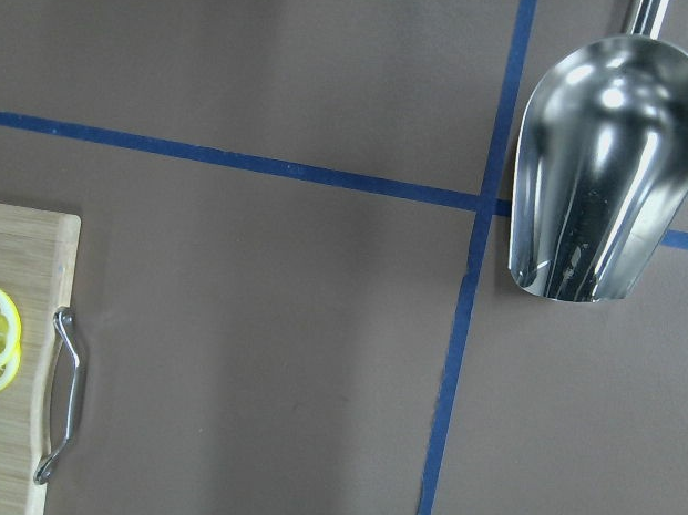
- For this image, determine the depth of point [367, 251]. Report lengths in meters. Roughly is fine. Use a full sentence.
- Measured from the camera, point [367, 251] is 0.33 m away.
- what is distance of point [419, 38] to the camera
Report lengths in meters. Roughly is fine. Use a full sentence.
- From the viewpoint of this photo, point [419, 38] is 0.32 m away.
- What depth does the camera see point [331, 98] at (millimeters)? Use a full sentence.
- From the lens, point [331, 98] is about 326 mm away.
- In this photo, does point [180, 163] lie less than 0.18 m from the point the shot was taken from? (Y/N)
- N
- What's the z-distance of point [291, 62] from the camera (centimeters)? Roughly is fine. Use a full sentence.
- Point [291, 62] appears at a camera distance of 33 cm.
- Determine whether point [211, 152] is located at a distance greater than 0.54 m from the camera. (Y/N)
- N
